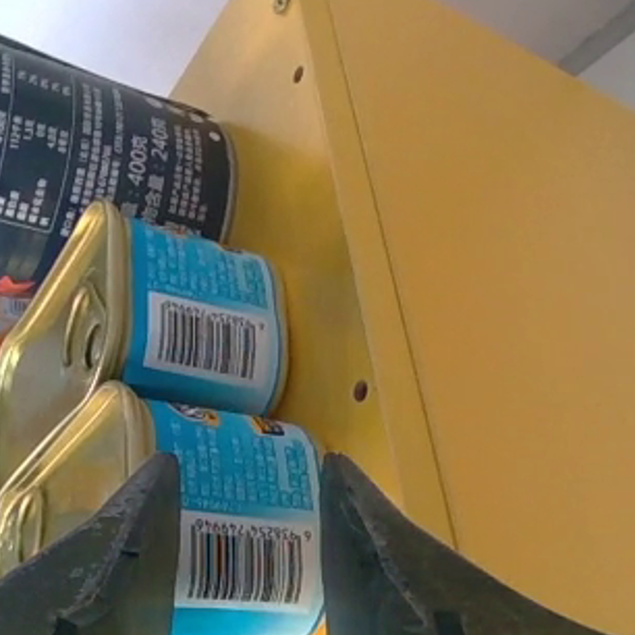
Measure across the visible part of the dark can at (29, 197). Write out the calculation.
Actual size ~ 6.4 cm
Edge pixels: (12, 281), (59, 60)
Size in pixels = sqrt((59 - 12)**2 + (281 - 60)**2) = 226 px
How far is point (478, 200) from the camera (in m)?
0.233
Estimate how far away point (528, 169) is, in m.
0.261
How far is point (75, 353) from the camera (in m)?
0.203
